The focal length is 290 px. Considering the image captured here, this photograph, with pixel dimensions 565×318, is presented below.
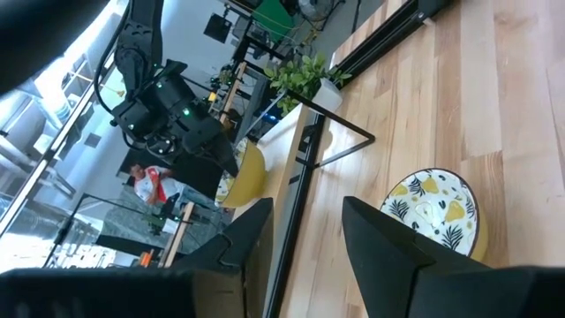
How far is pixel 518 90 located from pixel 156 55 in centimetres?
48.6

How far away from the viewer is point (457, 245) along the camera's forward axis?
291 mm

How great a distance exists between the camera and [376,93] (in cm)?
58.0

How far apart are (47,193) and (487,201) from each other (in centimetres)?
457.6

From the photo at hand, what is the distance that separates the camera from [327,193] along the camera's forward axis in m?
0.59

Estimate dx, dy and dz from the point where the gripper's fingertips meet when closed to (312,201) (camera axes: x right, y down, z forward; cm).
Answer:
(5.1, 6.9, 52.5)

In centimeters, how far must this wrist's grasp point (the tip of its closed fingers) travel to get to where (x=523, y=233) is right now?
25.3

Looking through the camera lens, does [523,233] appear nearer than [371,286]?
No

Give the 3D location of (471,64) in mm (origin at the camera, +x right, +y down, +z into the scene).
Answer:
(255, -133, 385)

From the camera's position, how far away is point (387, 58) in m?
0.59

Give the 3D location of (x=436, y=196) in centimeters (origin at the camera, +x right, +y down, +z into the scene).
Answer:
(17.0, 3.9, 31.8)

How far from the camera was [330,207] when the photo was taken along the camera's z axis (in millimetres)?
555

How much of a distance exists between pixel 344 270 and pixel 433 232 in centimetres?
16.9

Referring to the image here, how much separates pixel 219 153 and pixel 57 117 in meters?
4.35

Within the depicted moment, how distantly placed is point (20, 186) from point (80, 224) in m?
0.95

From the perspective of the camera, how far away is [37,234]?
136.09 inches

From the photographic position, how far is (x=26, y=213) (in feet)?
11.37

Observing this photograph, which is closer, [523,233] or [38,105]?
[523,233]

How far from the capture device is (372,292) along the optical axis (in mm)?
81

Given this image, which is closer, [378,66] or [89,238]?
[378,66]

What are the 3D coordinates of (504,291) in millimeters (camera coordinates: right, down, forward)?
(30, 18, 39)

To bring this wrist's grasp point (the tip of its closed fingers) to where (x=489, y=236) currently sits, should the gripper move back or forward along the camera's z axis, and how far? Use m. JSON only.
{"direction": "forward", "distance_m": 0.167}

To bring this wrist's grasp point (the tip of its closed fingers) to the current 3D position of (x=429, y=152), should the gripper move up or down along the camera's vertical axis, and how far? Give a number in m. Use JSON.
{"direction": "up", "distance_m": 0.032}

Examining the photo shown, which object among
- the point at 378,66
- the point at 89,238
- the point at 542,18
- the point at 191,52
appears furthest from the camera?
the point at 191,52

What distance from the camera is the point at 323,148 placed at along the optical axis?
0.69 metres

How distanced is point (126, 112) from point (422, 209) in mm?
453

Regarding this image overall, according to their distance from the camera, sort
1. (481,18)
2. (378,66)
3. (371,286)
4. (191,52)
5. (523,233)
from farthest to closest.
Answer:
(191,52)
(378,66)
(481,18)
(523,233)
(371,286)
